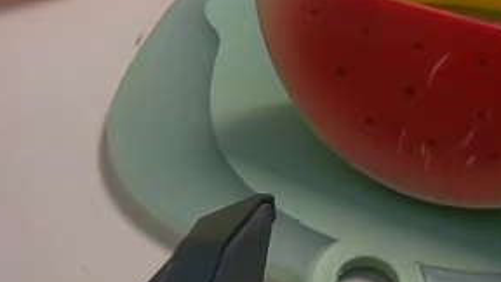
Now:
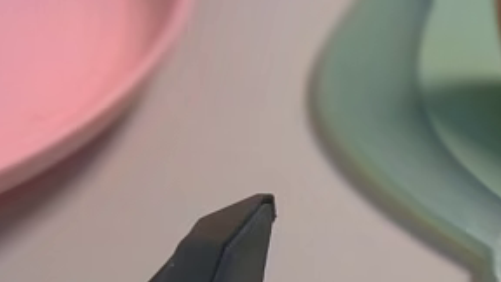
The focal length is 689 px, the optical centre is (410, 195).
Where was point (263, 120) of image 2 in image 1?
[55, 191]
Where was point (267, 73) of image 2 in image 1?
[54, 141]
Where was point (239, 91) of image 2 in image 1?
[25, 165]
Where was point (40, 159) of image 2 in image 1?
out of view
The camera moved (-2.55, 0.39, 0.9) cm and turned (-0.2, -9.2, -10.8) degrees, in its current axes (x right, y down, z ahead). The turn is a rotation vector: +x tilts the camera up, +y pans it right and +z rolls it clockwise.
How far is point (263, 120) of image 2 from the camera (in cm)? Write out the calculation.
Same point in image 1: (55, 191)
Lens distortion: small
With the camera's turn undone = (55, 191) rotated by (0.2, 9.2, 10.8) degrees = (191, 137)
Parallax in x = 191 - 263 = -72 px
Pixels from centre = 191 - 410 = -219 px
Depth = (focal length * move right - pixels from centre * move ahead) / parallax = (689 * (-2.55) - (-219) * 0.9) / (-72) = (-1756.95 - (-197.1)) / (-72) = -1559.85 / (-72) = 21.7 cm
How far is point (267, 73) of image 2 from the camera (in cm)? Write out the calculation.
Same point in image 1: (54, 141)
Lens distortion: small
With the camera's turn undone = (54, 141) rotated by (0.2, 9.2, 10.8) degrees = (199, 90)
Parallax in x = 199 - 267 = -68 px
Pixels from centre = 199 - 410 = -211 px
Depth = (focal length * move right - pixels from centre * move ahead) / parallax = (689 * (-2.55) - (-211) * 0.9) / (-68) = (-1756.95 - (-189.9)) / (-68) = -1567.05 / (-68) = 23.0 cm
